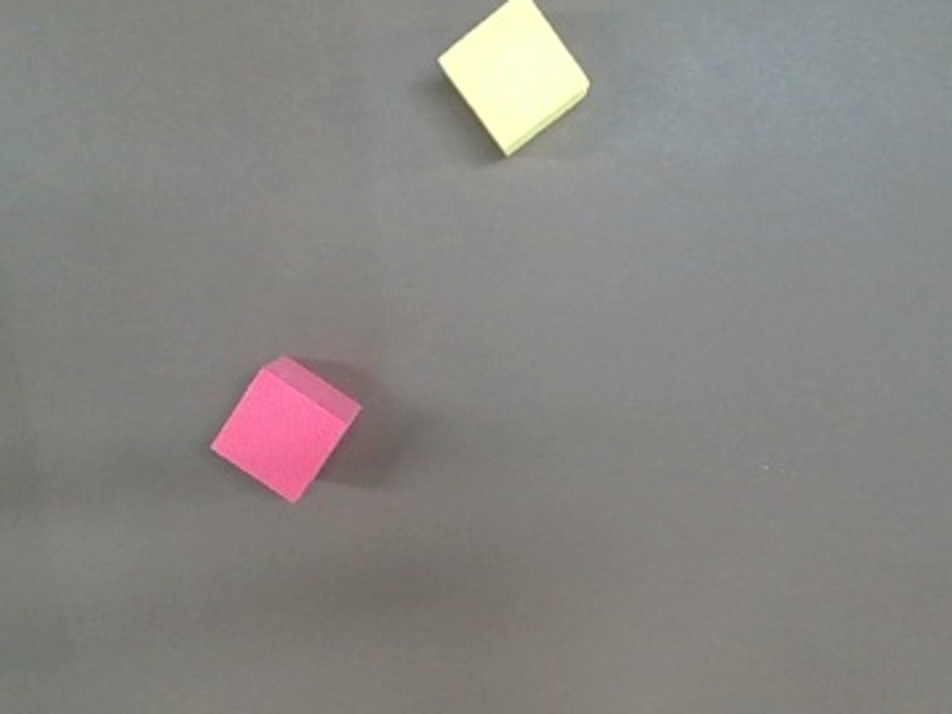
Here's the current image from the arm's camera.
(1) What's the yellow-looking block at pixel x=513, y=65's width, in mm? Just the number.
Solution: 60
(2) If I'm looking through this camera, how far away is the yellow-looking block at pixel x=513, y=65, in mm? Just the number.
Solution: 569
